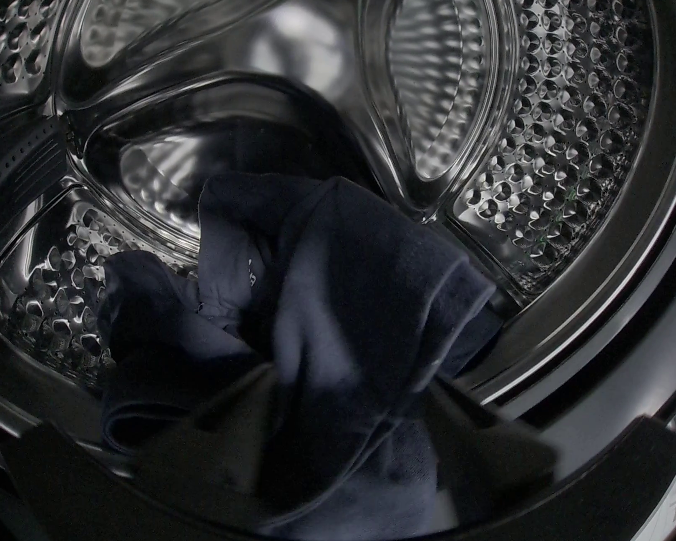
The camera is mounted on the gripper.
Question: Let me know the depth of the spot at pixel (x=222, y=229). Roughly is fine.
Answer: About 0.12m

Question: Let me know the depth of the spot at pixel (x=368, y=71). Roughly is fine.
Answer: About 0.14m

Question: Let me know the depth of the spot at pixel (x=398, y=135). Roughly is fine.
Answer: About 0.19m

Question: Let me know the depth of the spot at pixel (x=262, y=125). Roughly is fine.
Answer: About 0.16m

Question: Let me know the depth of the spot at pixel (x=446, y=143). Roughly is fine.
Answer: About 0.23m

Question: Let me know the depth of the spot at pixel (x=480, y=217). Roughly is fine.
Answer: About 0.24m

